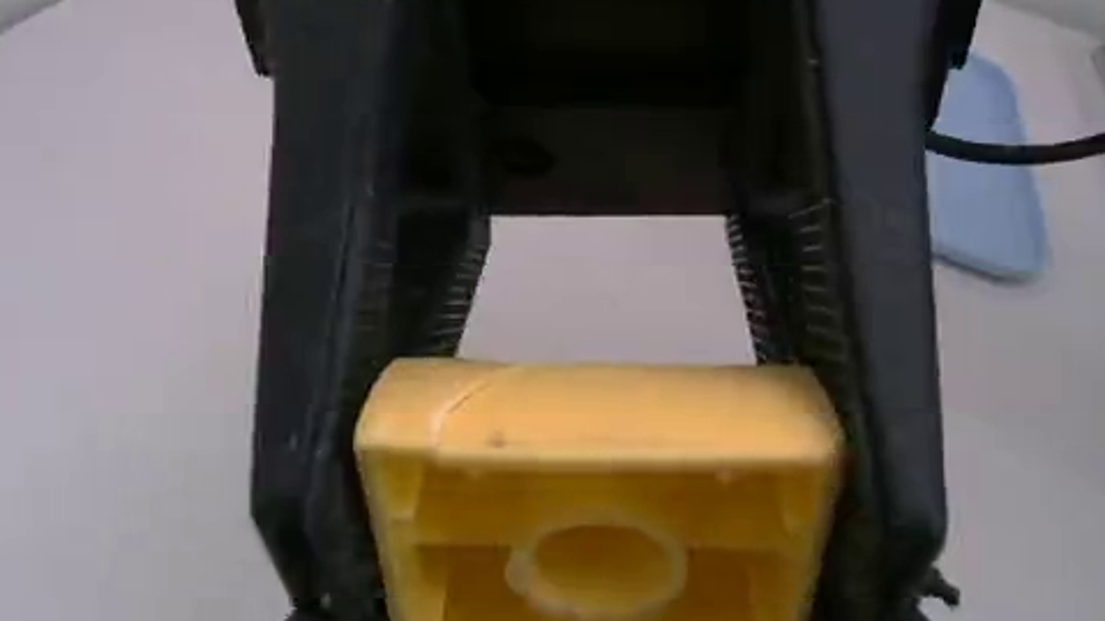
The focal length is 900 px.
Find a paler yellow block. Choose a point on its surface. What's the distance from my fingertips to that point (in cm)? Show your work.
Where the fingertips would meet: pixel (599, 527), depth ≈ 9.5 cm
Paler yellow block: pixel (603, 532), depth ≈ 6.3 cm
Forward = object depth - fingertip depth = 6.3 - 9.5 = -3.2 cm
Right of the fingertips ≈ 0.0 cm
Down from the fingertips ≈ -1.1 cm
Distance = sqrt(forward^2 + right^2 + down^2) = sqrt((-3.2)^2 + 0.0^2 + (-1.1)^2) = 3.4 cm
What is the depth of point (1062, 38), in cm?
83.8
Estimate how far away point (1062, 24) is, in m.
0.88
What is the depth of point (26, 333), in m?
0.34
